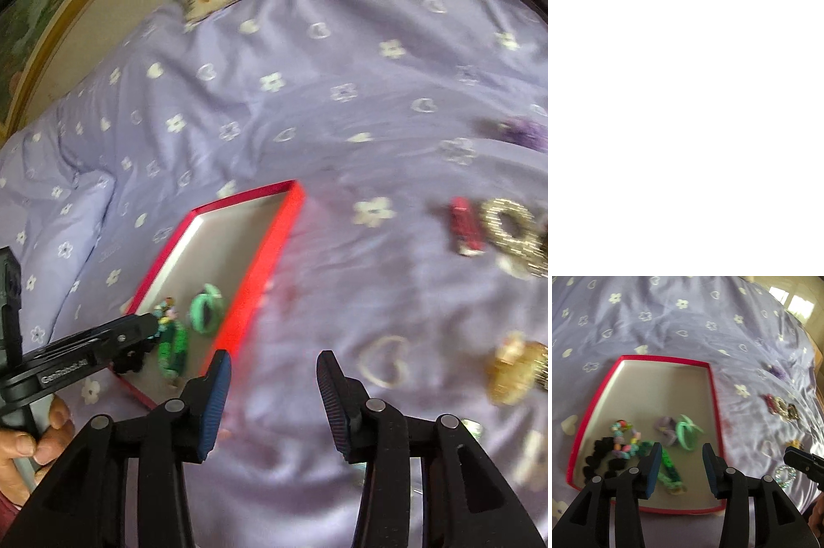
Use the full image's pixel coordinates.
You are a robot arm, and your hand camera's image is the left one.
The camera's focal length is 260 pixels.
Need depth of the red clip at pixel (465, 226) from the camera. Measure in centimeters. 17.5 centimeters.
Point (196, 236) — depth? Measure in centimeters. 40.7 centimeters.
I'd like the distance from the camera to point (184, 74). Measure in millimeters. 413 millimeters.
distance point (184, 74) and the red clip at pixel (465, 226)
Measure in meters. 0.579 meters.
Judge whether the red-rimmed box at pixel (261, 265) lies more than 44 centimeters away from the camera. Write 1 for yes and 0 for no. 0
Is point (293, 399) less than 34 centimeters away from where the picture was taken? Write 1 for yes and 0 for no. 1
